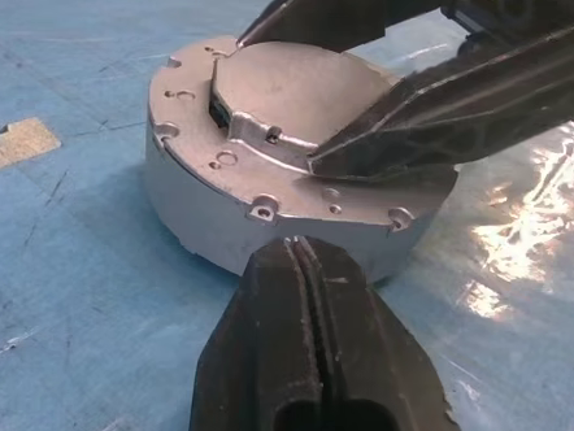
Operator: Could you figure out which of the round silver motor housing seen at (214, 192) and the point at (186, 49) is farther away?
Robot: point at (186, 49)
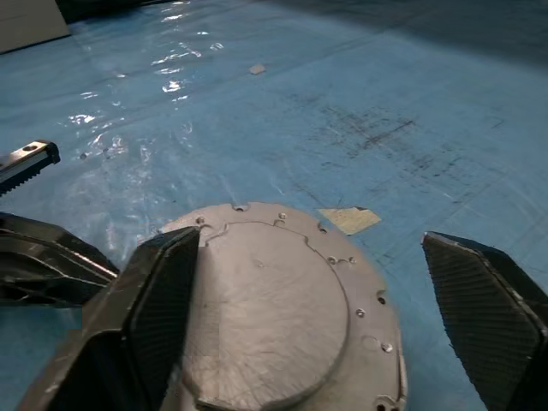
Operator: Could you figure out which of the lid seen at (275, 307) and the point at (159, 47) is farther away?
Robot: point at (159, 47)
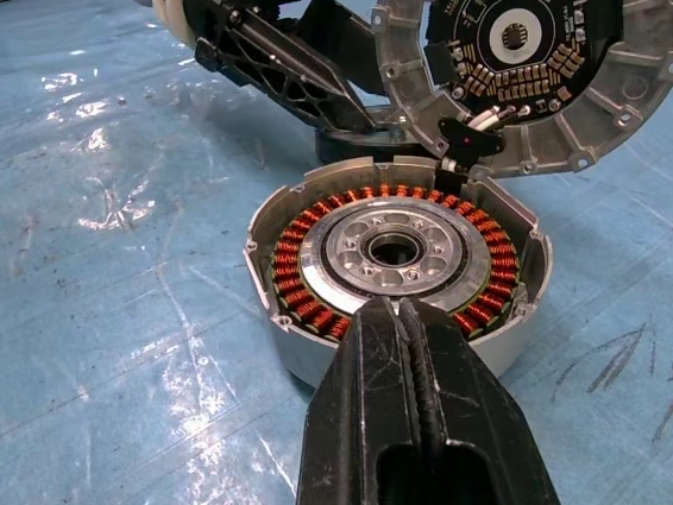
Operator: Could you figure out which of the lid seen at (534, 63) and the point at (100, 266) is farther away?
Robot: point at (100, 266)
